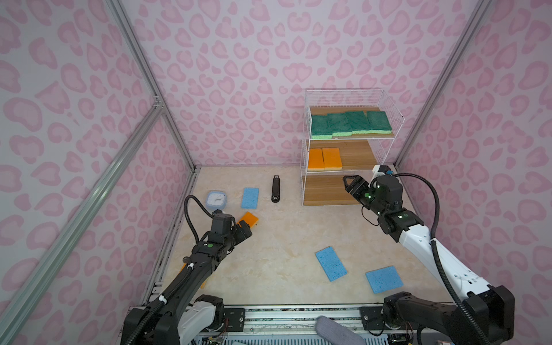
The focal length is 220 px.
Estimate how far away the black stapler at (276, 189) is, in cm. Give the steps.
Actual size ≈ 15.1 cm
Endpoints: (276, 175), (276, 203)
Size in pixels = 203 - 175 = 28 px
Depth = focal length · actual size / size in pixels = 220 · 15.1 / 28 = 118.6 cm
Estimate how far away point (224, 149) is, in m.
1.180
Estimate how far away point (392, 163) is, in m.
1.262
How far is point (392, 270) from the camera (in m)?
0.846
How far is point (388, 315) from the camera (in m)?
0.666
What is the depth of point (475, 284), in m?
0.420
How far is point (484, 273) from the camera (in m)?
0.752
